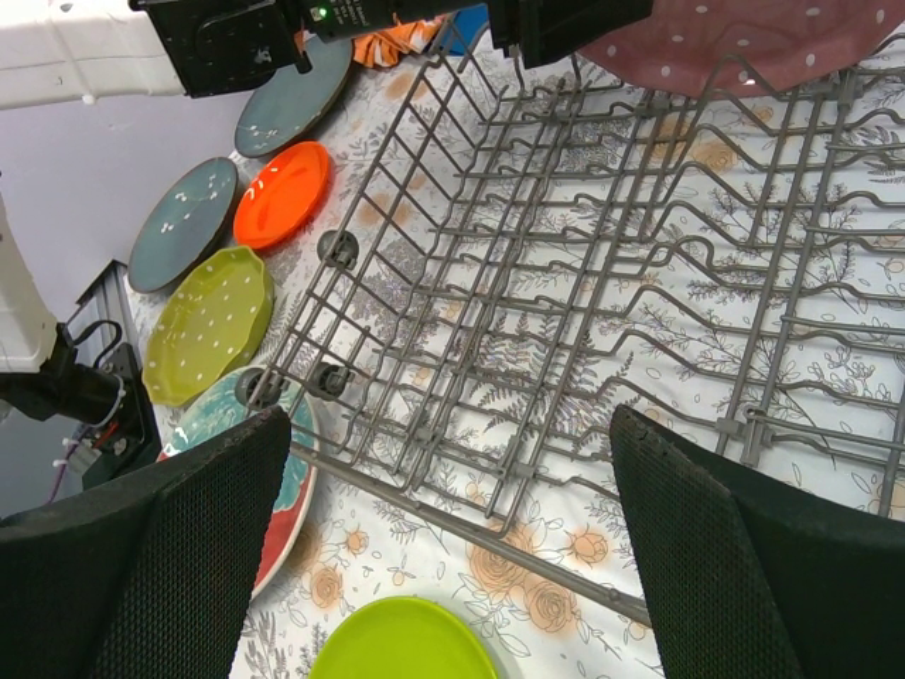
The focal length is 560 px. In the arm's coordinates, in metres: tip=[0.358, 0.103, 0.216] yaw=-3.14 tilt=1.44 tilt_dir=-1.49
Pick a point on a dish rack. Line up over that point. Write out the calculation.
Dish rack: at (583, 236)
Where the gripper would land: (640, 548)
Gap right in the image ~ -0.005 m
Gap up in the image ~ 0.218 m
Image right, in the arm's axes = (cos(yaw), sin(yaw)) = (cos(-3.14), sin(-3.14)) = (-1.000, -0.002)
Image up, in the arm's axes = (-sin(yaw), cos(yaw)) = (0.002, -1.000)
Move = gap right * image right + gap up * image up = -0.005 * (-1.000, -0.002) + 0.218 * (0.002, -1.000) = (0.005, -0.218) m
Target = tip + move = (0.358, 0.103) + (0.005, -0.218) = (0.363, -0.115) m
Length of the move = sqrt(0.005**2 + (-0.218)**2) = 0.218 m
Already lined up (within 0.02 m)? 0.218 >= 0.02, so no
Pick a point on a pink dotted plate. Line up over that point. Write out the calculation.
Pink dotted plate: at (796, 41)
Where the gripper would land: (640, 548)
Gap right in the image ~ 0.154 m
Gap up in the image ~ 0.281 m
Image right, in the arm's axes = (cos(yaw), sin(yaw)) = (cos(-3.14), sin(-3.14)) = (-1.000, -0.002)
Image up, in the arm's axes = (-sin(yaw), cos(yaw)) = (0.002, -1.000)
Move = gap right * image right + gap up * image up = 0.154 * (-1.000, -0.002) + 0.281 * (0.002, -1.000) = (-0.153, -0.281) m
Target = tip + move = (0.358, 0.103) + (-0.153, -0.281) = (0.205, -0.178) m
Length of the move = sqrt((-0.153)**2 + (-0.281)**2) = 0.320 m
Already lined up (within 0.02 m)? 0.320 >= 0.02, so no
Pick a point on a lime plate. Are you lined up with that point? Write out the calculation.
Lime plate: at (400, 637)
Where the gripper would land: (640, 548)
Gap right in the image ~ -0.152 m
Gap up in the image ~ -0.039 m
Image right, in the arm's axes = (cos(yaw), sin(yaw)) = (cos(-3.14), sin(-3.14)) = (-1.000, -0.002)
Image up, in the arm's axes = (-sin(yaw), cos(yaw)) = (0.002, -1.000)
Move = gap right * image right + gap up * image up = -0.152 * (-1.000, -0.002) + (-0.039) * (0.002, -1.000) = (0.152, 0.039) m
Target = tip + move = (0.358, 0.103) + (0.152, 0.039) = (0.510, 0.142) m
Length of the move = sqrt(0.152**2 + 0.039**2) = 0.157 m
Lined up (within 0.02 m)? 0.157 >= 0.02, so no
